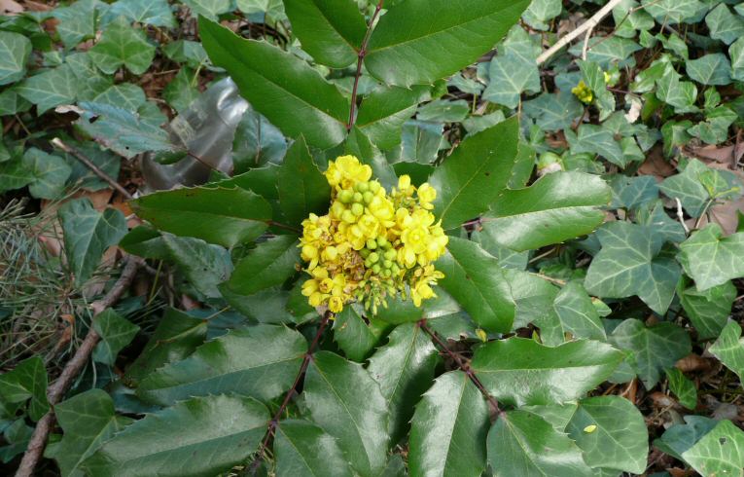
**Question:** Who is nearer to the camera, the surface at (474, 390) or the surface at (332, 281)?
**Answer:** the surface at (332, 281)

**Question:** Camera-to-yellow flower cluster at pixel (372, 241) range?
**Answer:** 290 millimeters

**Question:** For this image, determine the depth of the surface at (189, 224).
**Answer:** 299 millimeters

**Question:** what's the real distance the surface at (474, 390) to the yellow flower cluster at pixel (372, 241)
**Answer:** 100 millimeters

